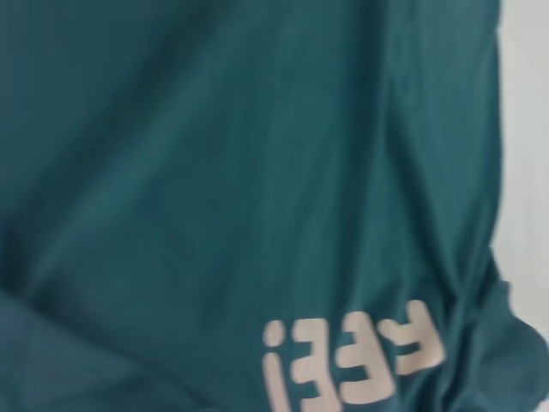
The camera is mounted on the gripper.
The letters at (x=352, y=360) lies at roughly 31.5 centimetres from the camera.
The spot at (x=152, y=166) sits 22.3 centimetres from the camera.
As the crow flies, the spot at (x=230, y=325) to the letters at (x=352, y=360) is 10.2 centimetres.
The spot at (x=378, y=195) and the spot at (x=477, y=205) sit about 14.9 centimetres from each other.
